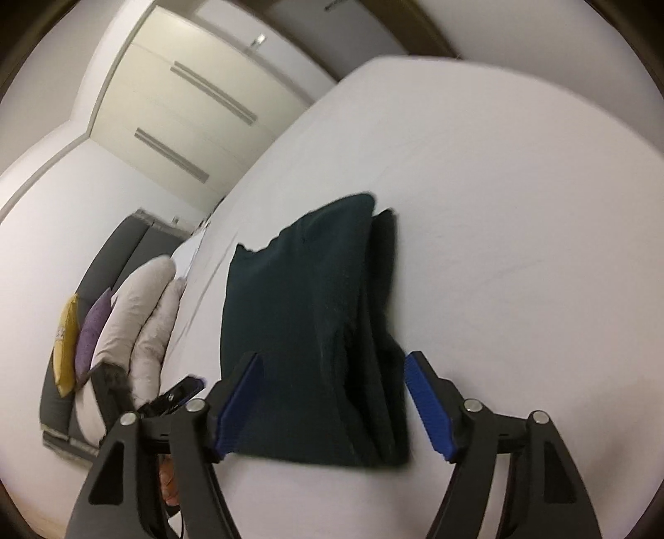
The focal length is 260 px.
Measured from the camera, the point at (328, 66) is 2179 mm away.
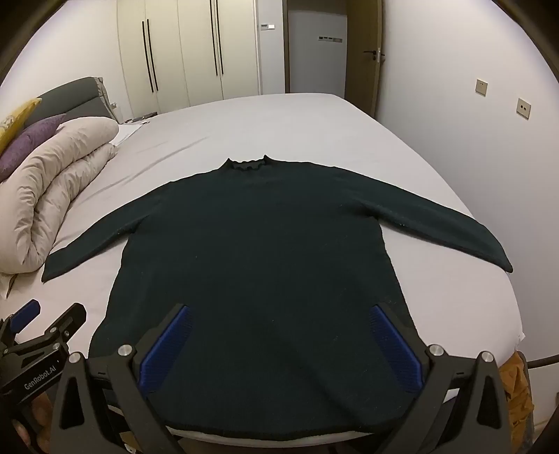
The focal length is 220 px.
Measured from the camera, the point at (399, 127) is 1682 mm away.
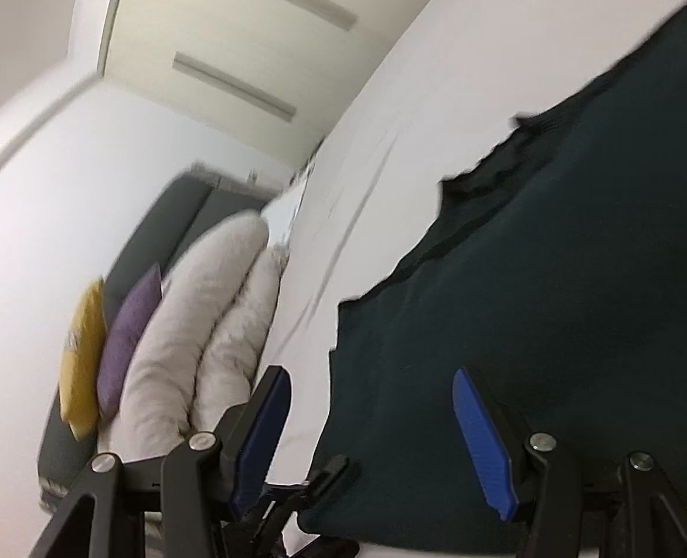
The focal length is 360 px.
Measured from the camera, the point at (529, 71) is 315 mm away.
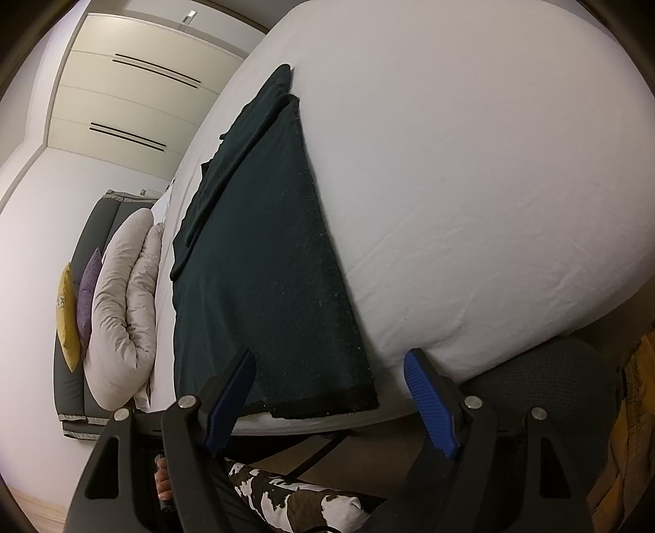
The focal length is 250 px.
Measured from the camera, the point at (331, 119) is 204 mm away.
